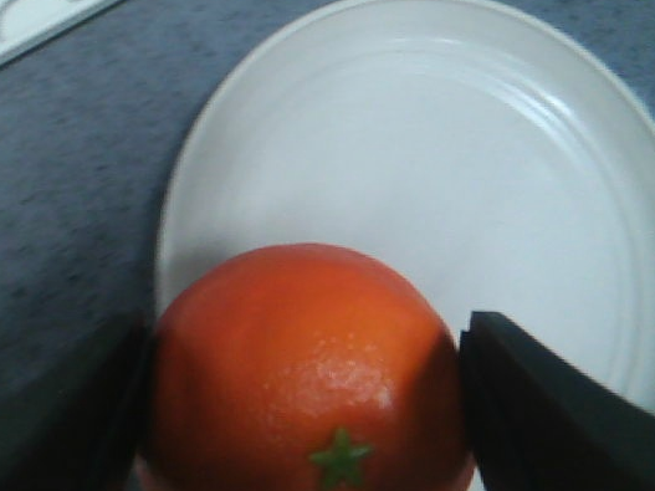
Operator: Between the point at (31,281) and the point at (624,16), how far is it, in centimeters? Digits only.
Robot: 28.3
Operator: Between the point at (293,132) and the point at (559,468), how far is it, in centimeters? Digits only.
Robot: 16.1
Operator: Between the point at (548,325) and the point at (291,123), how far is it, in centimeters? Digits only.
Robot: 12.3
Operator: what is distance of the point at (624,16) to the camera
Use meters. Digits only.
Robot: 0.293
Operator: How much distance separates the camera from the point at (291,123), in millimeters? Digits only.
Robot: 220
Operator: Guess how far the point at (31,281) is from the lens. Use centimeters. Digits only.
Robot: 19.0
